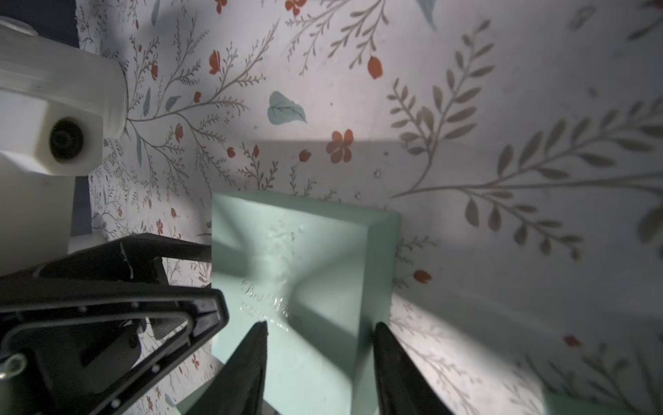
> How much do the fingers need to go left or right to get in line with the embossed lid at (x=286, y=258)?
Left by 0.6 in
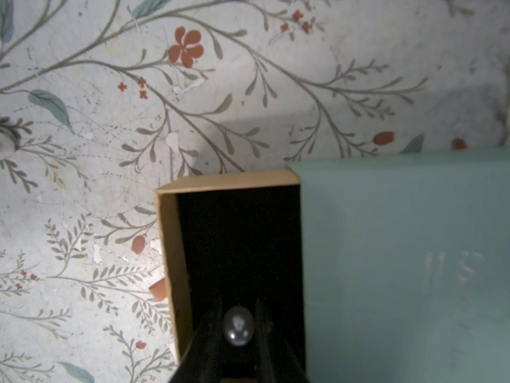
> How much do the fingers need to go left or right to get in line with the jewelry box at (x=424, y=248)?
Right by 2.2 in
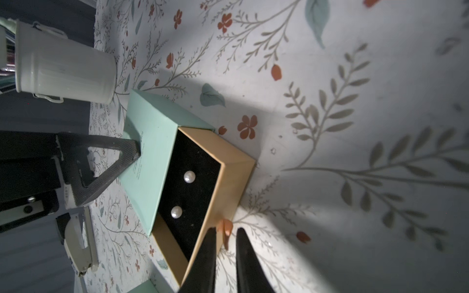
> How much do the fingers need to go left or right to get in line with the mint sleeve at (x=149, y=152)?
Left by 2.5 in
